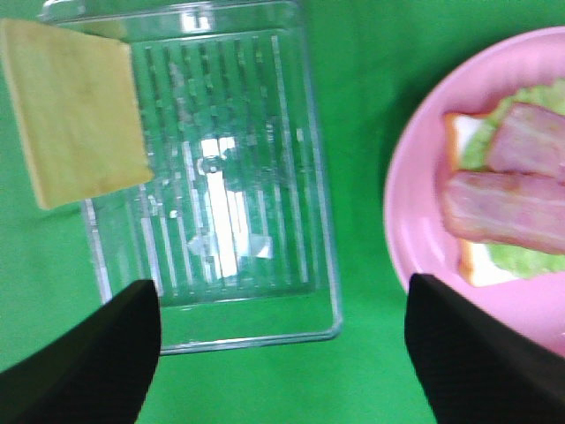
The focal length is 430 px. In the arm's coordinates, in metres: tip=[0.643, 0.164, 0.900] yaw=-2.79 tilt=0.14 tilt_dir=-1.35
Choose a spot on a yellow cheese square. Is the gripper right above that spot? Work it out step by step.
Yellow cheese square: at (69, 79)
Spot straight below the gripper: (271, 184)
Error right in the picture: about -0.106 m
Error up in the picture: about 0.063 m
Picture right, in the arm's axes = (cos(yaw), sin(yaw)) = (cos(-2.79), sin(-2.79)) = (-0.939, -0.344)
Picture up, in the arm's axes = (-sin(yaw), cos(yaw)) = (0.344, -0.939)
Move = error right * picture right + error up * picture up = -0.106 * (-0.939, -0.344) + 0.063 * (0.344, -0.939) = (0.121, -0.023) m
New position = tip + move = (0.643, 0.164) + (0.121, -0.023) = (0.764, 0.141) m
Length of the move = sqrt(0.121^2 + (-0.023)^2) = 0.123 m
Lined up (within 0.02 m)? 0.123 >= 0.02, so no
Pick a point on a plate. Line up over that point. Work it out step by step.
Plate: at (526, 59)
Spot straight below the gripper: (271, 184)
Error right in the picture: about 0.149 m
Error up in the picture: about 0.080 m
Picture right, in the arm's axes = (cos(yaw), sin(yaw)) = (cos(-2.79), sin(-2.79)) = (-0.939, -0.344)
Picture up, in the arm's axes = (-sin(yaw), cos(yaw)) = (0.344, -0.939)
Move = error right * picture right + error up * picture up = 0.149 * (-0.939, -0.344) + 0.080 * (0.344, -0.939) = (-0.112, -0.126) m
New position = tip + move = (0.643, 0.164) + (-0.112, -0.126) = (0.531, 0.038) m
Length of the move = sqrt((-0.112)^2 + (-0.126)^2) = 0.169 m
Lined up to begin with (within 0.02 m)? 0.169 >= 0.02, so no
